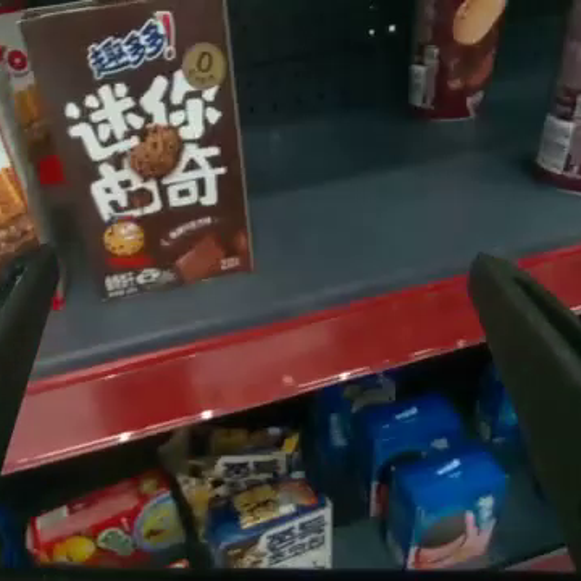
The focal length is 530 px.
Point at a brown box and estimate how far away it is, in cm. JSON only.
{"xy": [129, 57], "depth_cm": 23.8}
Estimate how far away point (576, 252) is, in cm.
32.4
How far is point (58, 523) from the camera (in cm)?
53.1
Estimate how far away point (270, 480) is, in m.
0.51
